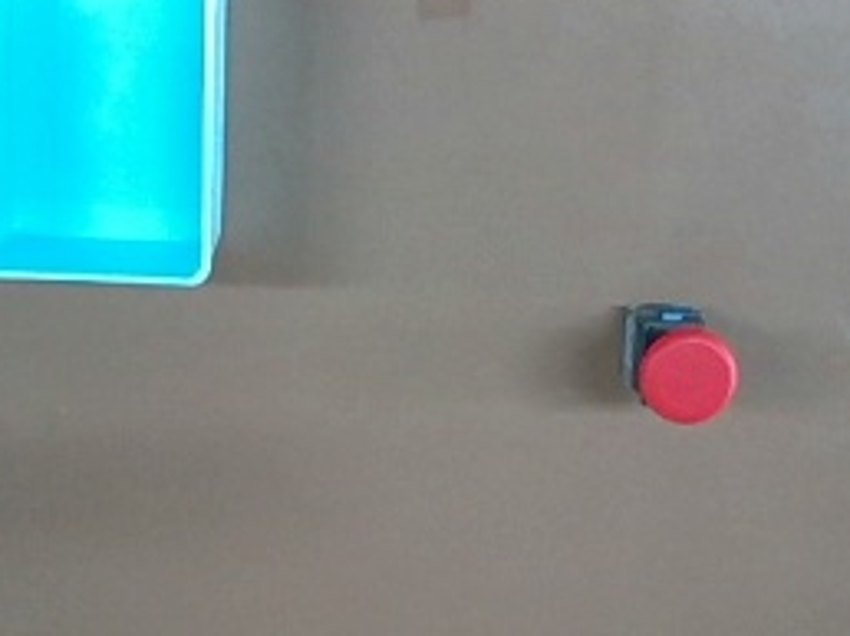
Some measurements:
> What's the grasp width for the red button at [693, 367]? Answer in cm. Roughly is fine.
4 centimetres or so.
